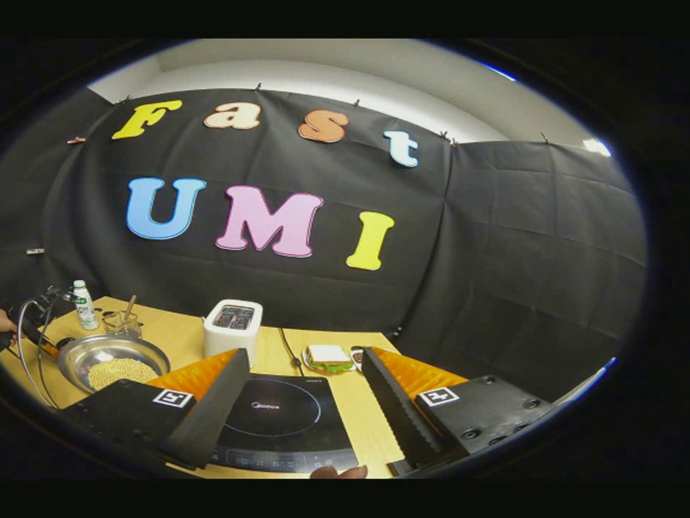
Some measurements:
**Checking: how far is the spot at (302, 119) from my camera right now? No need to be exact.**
69 cm

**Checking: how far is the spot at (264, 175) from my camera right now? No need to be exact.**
70 cm

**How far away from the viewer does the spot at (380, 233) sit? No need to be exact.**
88 cm

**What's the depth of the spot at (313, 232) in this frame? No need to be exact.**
79 cm

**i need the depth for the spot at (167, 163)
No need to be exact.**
55 cm

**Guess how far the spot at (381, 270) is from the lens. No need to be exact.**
91 cm

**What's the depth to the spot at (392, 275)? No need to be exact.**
94 cm

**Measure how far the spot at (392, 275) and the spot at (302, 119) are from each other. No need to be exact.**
85 cm

